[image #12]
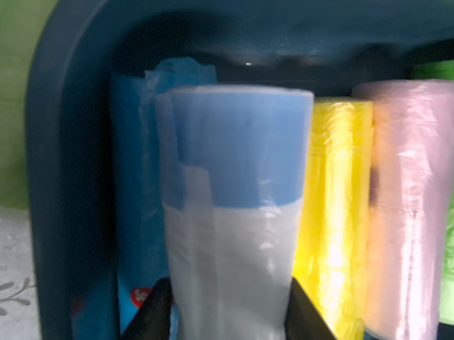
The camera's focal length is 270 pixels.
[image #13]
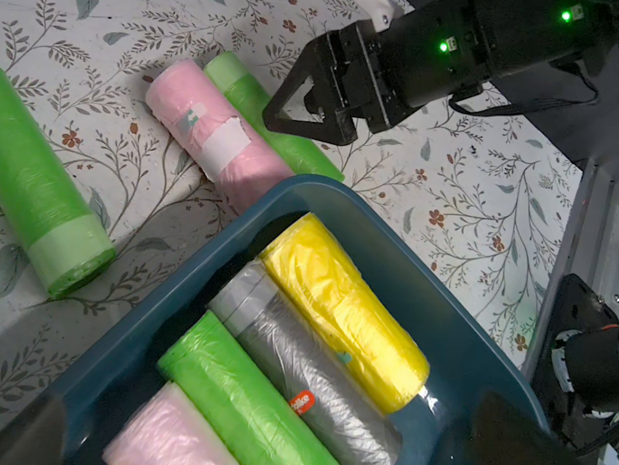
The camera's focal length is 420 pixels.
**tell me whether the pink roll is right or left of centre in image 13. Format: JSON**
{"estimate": "left"}

